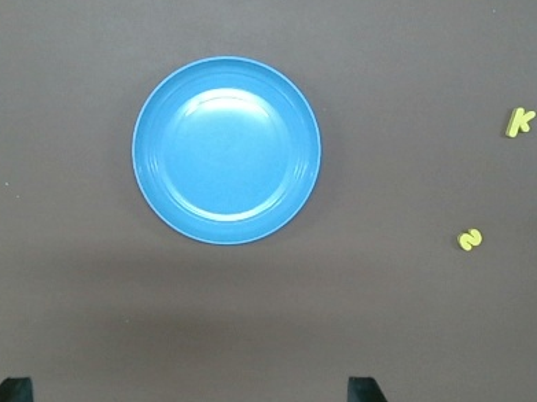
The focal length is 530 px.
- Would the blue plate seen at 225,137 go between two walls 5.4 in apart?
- no
